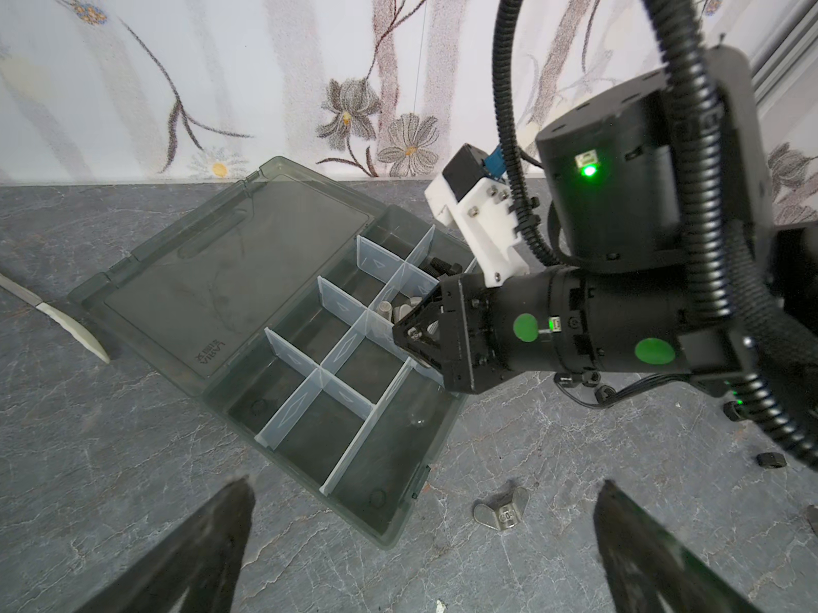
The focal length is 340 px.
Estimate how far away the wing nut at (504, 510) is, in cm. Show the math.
Actual size ≈ 5.1 cm
Edge pixels: (477, 522), (528, 501)
Apparent size = √((528 - 477)² + (522 - 501)²) = 55 px
Depth = focal length × actual size / apparent size = 340 × 5.1 / 55 = 31.5 cm
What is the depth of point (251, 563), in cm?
27.7
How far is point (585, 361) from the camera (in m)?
0.173
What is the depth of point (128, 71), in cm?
39.5
